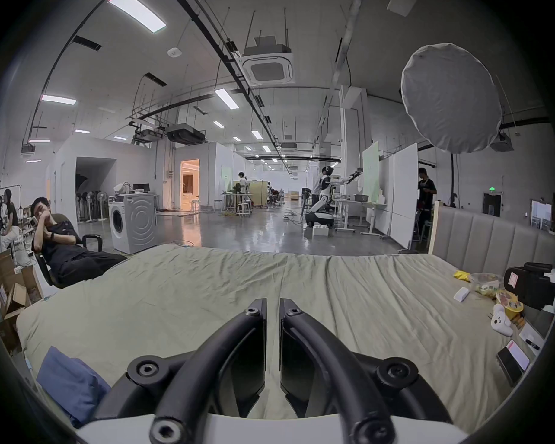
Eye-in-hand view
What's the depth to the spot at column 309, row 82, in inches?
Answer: 183.3 in
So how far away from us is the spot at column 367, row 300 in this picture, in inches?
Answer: 20.7 in
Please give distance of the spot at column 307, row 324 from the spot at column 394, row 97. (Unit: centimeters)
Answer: 776.8 cm
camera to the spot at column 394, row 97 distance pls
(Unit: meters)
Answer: 4.347 m
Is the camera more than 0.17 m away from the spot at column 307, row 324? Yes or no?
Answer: no
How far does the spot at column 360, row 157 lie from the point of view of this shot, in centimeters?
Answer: 530.4 cm
